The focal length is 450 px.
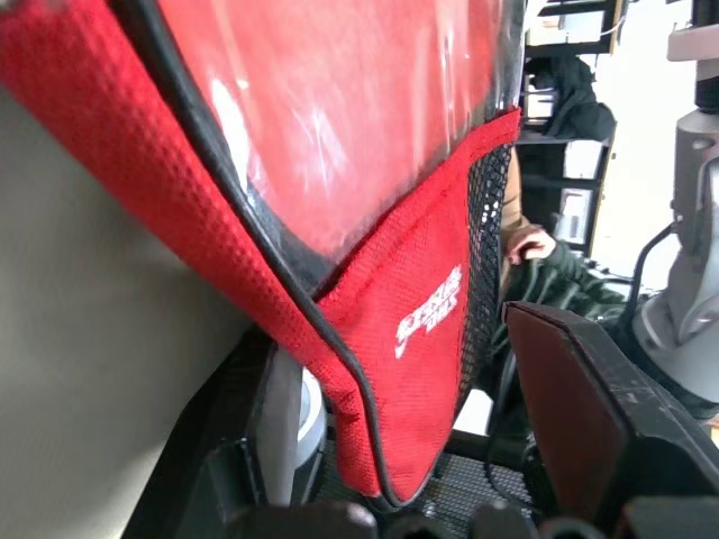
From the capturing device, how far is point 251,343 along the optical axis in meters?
0.08

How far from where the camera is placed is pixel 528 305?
3.88 inches

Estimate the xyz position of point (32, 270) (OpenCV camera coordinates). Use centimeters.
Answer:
(-5.1, -0.1, 6.7)

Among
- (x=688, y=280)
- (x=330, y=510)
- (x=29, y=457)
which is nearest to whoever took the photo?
(x=330, y=510)

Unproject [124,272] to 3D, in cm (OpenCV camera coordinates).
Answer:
(-4.3, -0.1, 7.9)

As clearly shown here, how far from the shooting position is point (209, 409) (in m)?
0.07

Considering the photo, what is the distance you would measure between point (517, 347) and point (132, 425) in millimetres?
84

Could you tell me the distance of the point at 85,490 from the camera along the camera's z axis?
0.269 feet

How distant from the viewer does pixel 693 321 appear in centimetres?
20.2

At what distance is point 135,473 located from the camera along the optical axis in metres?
0.09

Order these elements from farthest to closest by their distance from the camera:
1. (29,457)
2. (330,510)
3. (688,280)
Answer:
(688,280) → (29,457) → (330,510)

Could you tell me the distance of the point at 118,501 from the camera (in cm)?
8.7

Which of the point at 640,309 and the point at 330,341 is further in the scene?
the point at 640,309

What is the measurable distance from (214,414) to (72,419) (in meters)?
0.03

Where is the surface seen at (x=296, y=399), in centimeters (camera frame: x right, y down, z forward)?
(-1.2, 2.3, 8.3)

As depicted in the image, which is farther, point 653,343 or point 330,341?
point 653,343

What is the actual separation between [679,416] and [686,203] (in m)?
0.16

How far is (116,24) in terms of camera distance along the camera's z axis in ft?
0.17

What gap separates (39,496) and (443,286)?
0.338 ft

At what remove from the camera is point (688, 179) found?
179 millimetres

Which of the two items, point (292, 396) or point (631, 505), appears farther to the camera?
point (292, 396)
